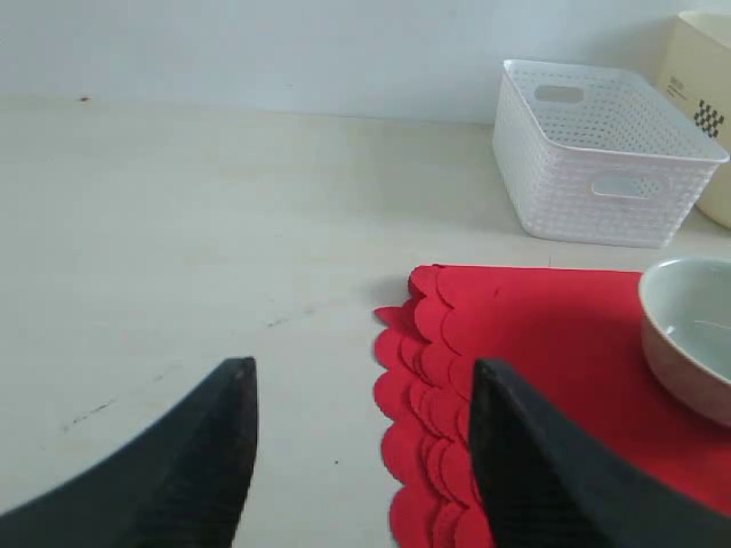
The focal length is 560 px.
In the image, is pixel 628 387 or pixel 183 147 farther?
pixel 183 147

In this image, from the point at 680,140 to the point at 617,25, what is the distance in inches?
7.56

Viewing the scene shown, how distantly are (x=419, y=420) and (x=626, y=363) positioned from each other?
0.146m

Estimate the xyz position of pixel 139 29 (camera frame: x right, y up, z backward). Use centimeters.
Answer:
(-23.8, 23.4, -60.4)

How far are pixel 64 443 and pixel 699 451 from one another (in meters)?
0.344

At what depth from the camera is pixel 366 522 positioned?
274 millimetres

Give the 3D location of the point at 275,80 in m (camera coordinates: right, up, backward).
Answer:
(-0.099, 0.191, -0.640)

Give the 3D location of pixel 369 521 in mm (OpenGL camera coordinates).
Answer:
(3, -132, -274)

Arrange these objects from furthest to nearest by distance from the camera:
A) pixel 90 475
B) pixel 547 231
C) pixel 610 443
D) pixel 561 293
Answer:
1. pixel 547 231
2. pixel 561 293
3. pixel 610 443
4. pixel 90 475

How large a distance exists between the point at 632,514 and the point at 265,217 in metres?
0.434

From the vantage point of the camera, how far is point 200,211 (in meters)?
0.479

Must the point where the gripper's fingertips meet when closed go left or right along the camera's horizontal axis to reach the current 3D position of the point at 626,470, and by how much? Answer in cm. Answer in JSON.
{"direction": "right", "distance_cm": 3.4}

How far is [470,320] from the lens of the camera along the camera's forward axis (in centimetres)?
38.3

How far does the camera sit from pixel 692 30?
509 mm

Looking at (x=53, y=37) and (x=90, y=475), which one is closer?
(x=90, y=475)

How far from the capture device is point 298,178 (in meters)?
0.538

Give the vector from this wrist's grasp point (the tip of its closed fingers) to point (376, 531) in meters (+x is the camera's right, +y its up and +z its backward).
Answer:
(0.004, -0.103, -0.151)

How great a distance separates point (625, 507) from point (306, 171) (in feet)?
1.647

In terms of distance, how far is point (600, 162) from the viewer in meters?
0.427

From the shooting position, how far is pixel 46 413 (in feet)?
1.014

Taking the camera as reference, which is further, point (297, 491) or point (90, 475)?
point (297, 491)

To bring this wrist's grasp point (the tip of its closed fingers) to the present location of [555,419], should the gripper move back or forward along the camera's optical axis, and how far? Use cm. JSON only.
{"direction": "back", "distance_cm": 2.9}

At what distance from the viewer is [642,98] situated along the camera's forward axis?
0.566m

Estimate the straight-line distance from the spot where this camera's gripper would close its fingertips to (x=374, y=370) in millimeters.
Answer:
235

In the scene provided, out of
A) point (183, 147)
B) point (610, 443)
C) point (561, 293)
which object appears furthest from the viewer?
point (183, 147)

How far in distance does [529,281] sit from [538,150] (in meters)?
0.107

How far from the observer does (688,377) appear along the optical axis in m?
0.315
